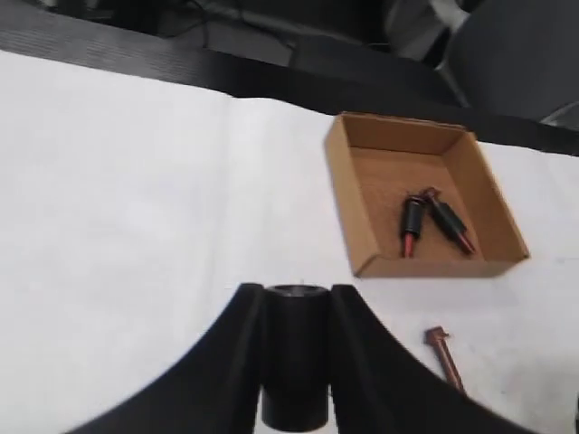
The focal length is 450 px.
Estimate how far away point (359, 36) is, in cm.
199.3
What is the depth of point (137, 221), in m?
0.33
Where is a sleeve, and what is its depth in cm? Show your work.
Position in the image: (291, 380)
Edge pixels: (265, 357), (328, 359)
Size in the image = √((328 - 265)² + (359 - 357)²) = 63 px
Physical size ≈ 1.5 cm
Depth = focal length · physical size / size in the image = 450 · 1.5 / 63 = 10.7 cm
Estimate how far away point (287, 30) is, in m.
1.86
